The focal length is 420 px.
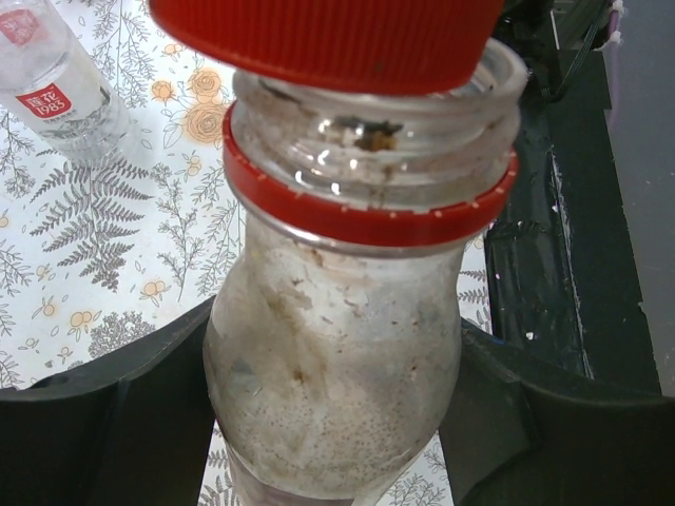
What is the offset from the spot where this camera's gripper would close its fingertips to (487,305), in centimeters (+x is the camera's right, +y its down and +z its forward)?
(12.7, 2.0, 17.8)

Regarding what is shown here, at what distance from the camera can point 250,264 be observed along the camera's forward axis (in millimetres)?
80

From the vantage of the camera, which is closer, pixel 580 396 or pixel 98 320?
pixel 580 396

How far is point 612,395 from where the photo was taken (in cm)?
6.7

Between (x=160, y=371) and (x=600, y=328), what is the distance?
1.137ft

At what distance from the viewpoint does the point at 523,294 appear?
0.334 m

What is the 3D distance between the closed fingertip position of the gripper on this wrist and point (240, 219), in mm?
211

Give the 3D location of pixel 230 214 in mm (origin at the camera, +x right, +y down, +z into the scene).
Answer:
(-82, -35, 343)

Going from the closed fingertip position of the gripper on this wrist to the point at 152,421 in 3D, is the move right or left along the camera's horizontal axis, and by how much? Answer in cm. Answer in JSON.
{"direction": "left", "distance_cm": 3.5}

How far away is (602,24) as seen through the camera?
15.71 inches

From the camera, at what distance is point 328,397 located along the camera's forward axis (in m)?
0.077

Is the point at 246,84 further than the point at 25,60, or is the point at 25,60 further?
the point at 25,60

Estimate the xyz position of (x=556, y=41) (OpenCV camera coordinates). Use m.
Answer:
(0.218, -0.206, 0.391)

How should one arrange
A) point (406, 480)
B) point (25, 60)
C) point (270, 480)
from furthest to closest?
point (406, 480)
point (25, 60)
point (270, 480)

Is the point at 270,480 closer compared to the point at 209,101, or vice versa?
the point at 270,480

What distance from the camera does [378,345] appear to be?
2.99 inches

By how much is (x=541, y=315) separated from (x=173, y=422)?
31.1 centimetres

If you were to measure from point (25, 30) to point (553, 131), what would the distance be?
396mm

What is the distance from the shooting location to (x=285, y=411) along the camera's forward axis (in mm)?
80

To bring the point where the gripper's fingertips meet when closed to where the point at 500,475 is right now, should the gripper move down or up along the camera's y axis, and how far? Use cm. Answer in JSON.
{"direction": "down", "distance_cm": 2.6}

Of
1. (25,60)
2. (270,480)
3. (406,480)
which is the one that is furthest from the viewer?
(406,480)

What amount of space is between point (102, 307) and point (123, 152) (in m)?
0.131

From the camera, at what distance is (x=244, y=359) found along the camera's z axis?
83 mm

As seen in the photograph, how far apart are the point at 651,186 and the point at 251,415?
0.416 m

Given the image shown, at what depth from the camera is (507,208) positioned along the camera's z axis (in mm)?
353

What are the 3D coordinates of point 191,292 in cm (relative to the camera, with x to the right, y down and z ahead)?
(-10.9, 2.8, 32.6)

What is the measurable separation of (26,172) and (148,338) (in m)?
0.339
